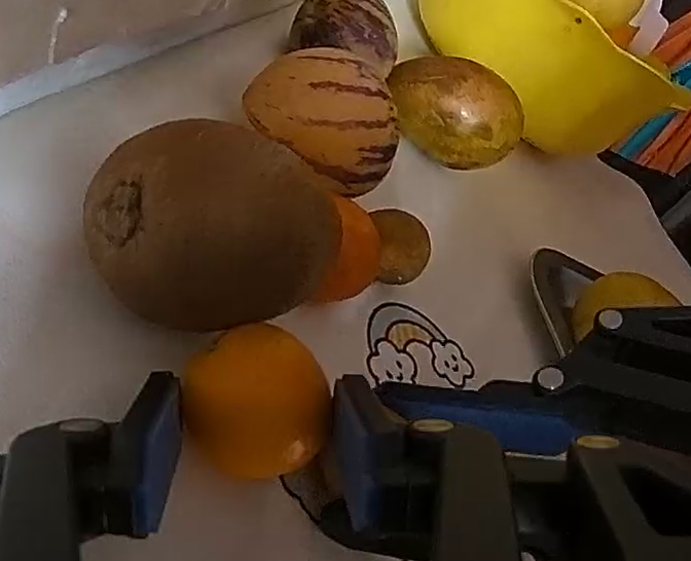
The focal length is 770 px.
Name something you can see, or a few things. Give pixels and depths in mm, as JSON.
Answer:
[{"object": "orange", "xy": [256, 399], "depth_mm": 149}, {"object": "yellow bowl", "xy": [495, 34], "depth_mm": 424}]

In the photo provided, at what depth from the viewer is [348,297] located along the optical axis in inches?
9.43

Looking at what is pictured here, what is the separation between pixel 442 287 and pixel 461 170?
0.094m

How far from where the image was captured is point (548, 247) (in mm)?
404

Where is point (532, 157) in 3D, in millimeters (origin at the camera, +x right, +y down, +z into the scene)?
(121, -77, 479)

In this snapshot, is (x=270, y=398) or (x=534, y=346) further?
(x=534, y=346)

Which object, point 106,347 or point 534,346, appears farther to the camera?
point 534,346

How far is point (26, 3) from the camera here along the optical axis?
12.9cm

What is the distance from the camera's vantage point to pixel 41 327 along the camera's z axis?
160 millimetres

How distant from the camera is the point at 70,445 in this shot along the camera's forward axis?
0.333 feet

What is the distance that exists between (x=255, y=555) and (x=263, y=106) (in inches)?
5.65

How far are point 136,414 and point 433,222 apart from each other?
0.224 m

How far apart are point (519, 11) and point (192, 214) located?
314mm

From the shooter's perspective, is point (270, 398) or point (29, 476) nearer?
point (29, 476)

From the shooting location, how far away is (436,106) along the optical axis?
0.344 m

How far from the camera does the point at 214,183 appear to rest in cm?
15.8

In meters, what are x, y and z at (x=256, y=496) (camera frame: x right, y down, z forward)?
(-0.020, 0.052, 0.176)

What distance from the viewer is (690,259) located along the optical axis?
2393mm
